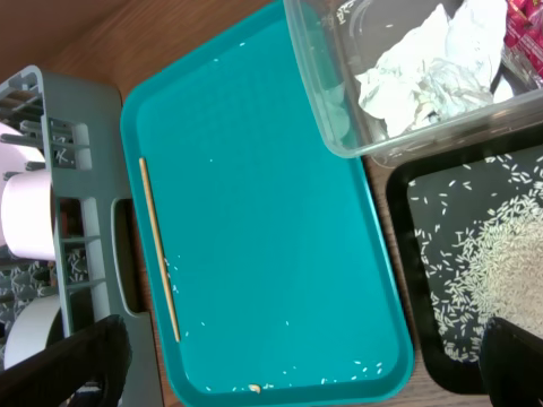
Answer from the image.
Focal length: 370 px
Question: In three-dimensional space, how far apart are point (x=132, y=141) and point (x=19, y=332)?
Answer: approx 10.0 inches

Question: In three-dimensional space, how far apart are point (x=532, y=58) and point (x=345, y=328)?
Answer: approx 10.7 inches

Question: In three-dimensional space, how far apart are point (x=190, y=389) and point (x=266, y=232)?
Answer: approx 8.6 inches

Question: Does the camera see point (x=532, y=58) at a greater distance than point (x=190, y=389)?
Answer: No.

